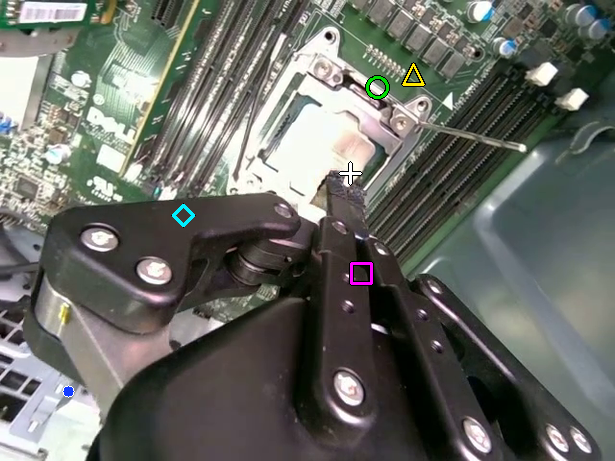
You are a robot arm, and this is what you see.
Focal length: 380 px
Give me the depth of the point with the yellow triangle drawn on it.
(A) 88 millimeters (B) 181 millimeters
B

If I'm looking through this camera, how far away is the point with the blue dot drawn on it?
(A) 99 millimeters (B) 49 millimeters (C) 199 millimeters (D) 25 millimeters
C

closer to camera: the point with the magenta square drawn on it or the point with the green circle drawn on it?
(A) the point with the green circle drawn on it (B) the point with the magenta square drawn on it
B

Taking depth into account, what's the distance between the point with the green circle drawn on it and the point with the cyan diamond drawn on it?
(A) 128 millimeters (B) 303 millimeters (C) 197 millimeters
A

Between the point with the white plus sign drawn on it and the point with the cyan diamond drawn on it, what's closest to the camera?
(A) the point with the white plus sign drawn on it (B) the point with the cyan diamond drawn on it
B

